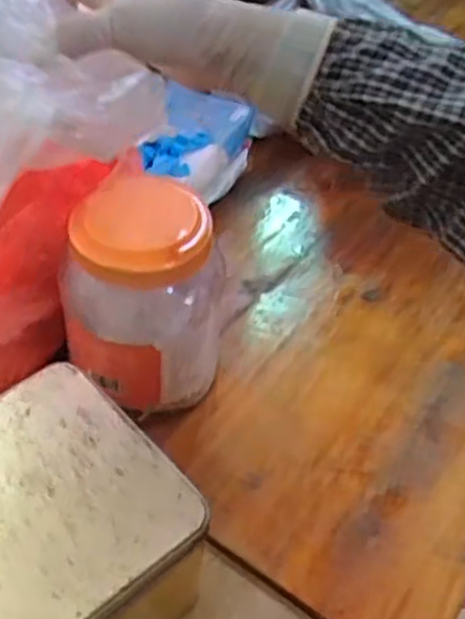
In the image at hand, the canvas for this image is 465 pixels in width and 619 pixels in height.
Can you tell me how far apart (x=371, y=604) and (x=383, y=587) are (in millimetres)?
19

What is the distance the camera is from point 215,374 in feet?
2.420

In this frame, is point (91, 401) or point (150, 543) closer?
point (150, 543)

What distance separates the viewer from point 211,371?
0.706 meters

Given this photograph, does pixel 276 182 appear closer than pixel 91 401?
No

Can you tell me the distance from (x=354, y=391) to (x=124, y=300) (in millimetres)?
260

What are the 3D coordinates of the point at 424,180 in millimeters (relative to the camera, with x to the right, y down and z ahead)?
(100, -68, 400)

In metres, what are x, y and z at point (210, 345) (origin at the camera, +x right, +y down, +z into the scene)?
(-0.022, 0.033, 0.694)

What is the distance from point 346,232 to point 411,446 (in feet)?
0.915

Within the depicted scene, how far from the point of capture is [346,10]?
995 millimetres

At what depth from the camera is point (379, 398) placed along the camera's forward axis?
2.371 feet

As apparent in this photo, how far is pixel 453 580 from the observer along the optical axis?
607mm

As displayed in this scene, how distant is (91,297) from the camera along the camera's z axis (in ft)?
1.937

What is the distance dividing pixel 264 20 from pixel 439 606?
450mm

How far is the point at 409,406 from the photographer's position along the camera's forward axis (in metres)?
0.720

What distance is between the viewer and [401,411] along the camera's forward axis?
716 millimetres

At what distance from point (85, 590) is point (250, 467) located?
0.244 m

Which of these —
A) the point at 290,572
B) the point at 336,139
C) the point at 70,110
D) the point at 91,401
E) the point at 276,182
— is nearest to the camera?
the point at 70,110

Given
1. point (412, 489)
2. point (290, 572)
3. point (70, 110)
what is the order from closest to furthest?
1. point (70, 110)
2. point (290, 572)
3. point (412, 489)

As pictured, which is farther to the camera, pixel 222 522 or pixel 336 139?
pixel 222 522

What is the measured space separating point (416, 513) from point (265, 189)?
18.82 inches

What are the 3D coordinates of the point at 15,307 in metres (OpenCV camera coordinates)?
(-0.194, -0.002, 0.638)

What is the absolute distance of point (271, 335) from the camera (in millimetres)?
770
